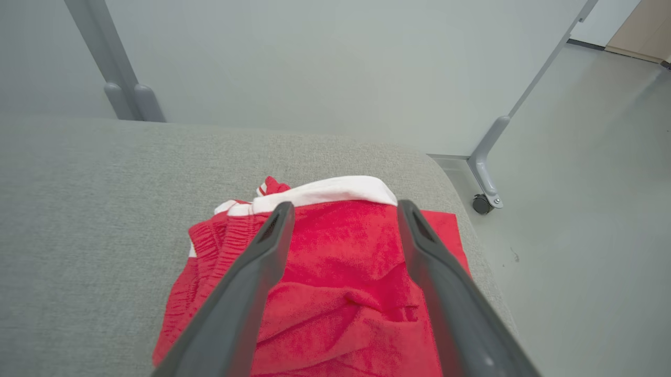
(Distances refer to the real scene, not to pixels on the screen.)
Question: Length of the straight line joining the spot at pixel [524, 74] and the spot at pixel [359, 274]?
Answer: about 29.2 inches

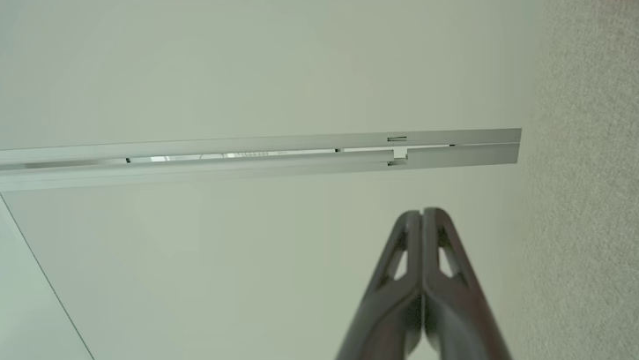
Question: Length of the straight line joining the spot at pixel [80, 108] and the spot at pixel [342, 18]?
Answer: about 19.2 inches

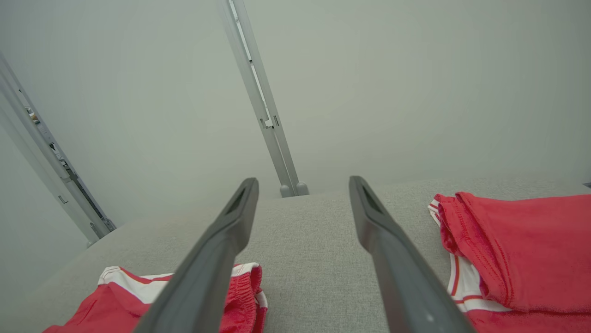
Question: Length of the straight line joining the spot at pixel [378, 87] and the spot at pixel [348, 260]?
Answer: about 21.1 inches

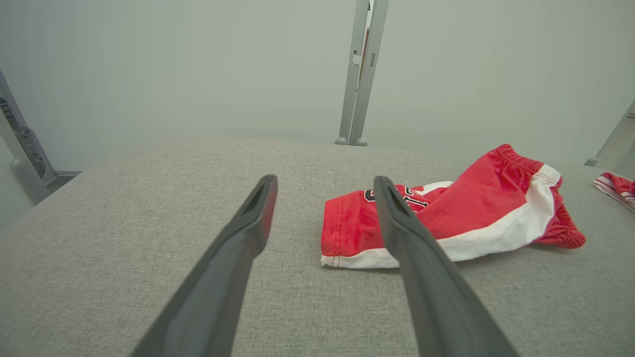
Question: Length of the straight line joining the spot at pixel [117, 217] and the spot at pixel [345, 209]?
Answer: about 9.9 inches

